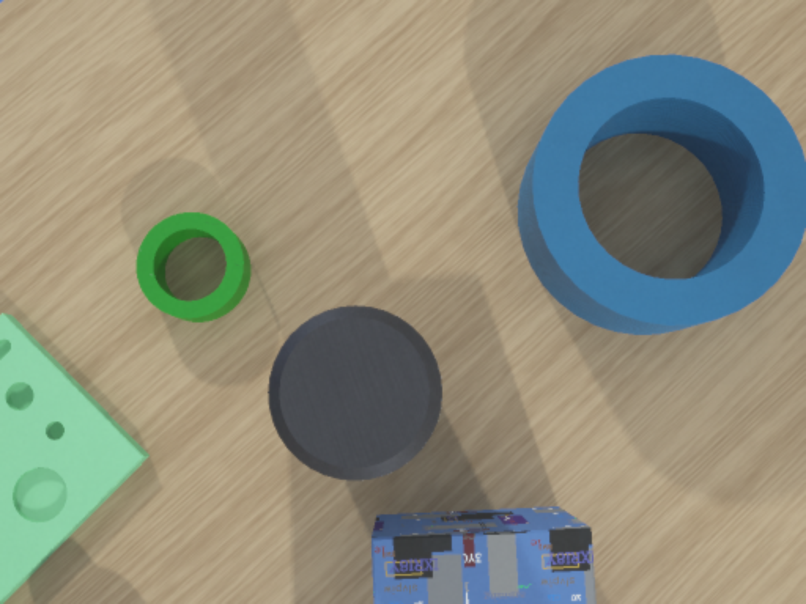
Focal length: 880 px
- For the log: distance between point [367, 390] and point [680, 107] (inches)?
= 7.9
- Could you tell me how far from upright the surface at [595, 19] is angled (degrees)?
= 90
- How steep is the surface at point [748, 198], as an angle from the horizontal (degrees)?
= 90
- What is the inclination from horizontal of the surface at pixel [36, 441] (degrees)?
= 0
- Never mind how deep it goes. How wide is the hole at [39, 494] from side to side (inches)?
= 0.9
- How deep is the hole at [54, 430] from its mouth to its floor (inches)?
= 0.2
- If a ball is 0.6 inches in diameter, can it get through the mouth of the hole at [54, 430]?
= no
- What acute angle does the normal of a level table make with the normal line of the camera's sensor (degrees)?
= 7
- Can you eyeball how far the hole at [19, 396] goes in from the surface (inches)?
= 0.2
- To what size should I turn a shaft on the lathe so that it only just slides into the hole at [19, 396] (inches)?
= 0.5
